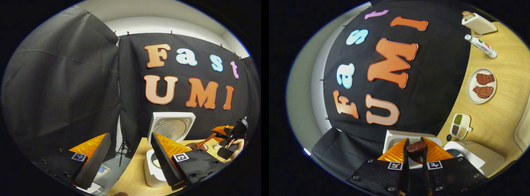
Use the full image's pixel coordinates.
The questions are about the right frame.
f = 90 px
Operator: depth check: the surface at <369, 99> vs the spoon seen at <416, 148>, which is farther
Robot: The surface at <369, 99>
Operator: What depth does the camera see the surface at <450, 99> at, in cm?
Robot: 63.6 cm
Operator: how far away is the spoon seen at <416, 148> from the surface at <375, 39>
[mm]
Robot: 746 mm
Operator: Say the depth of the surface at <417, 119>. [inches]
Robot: 29.3 in
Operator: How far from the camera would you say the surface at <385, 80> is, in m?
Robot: 0.625 m
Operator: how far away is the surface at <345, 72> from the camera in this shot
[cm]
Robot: 62.9 cm
